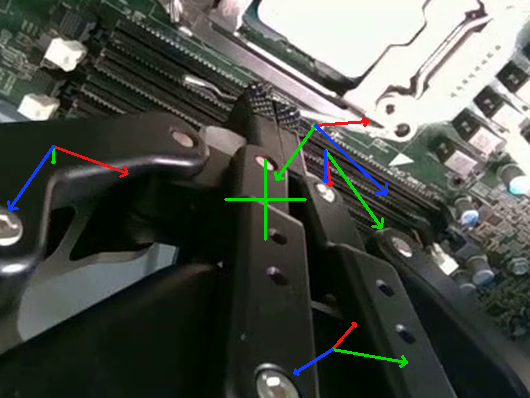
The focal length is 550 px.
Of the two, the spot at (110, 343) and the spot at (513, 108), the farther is the spot at (513, 108).
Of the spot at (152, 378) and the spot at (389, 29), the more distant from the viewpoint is the spot at (389, 29).
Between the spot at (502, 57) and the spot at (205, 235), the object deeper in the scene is the spot at (502, 57).
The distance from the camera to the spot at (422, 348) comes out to 0.08 m.
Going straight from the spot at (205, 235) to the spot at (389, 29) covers 0.09 m.
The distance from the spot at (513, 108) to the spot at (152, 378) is 0.15 m.
